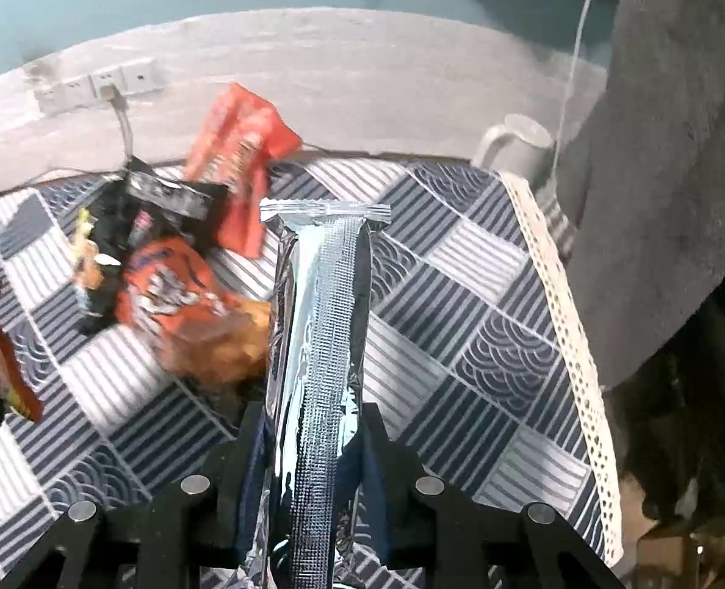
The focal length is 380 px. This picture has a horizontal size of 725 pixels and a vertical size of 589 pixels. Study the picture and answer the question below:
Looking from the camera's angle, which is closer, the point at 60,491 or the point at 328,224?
the point at 328,224

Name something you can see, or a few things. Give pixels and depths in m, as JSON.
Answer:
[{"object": "long silver foil packet", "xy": [318, 390], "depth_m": 0.099}, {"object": "white kettle", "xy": [511, 152], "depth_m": 0.731}]

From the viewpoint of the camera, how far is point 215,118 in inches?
11.74

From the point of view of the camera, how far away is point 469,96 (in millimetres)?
777

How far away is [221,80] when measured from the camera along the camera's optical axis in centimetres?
68.0

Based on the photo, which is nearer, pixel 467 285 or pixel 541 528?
pixel 541 528

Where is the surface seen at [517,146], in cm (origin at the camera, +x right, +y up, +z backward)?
(33.6, 31.6, -71.4)

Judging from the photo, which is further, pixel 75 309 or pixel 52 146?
pixel 52 146

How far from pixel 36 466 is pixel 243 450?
0.808 ft

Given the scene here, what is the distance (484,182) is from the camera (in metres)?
0.378

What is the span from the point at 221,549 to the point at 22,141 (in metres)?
1.135

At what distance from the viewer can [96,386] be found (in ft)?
0.753

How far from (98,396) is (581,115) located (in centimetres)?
113.2

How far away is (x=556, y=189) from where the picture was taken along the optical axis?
38.7 centimetres

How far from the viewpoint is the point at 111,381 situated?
0.236 metres

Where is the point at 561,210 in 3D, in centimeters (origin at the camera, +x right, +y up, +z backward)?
(22.1, 9.5, -36.9)

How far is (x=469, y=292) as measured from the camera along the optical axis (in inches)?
12.36

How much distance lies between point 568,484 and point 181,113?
939mm
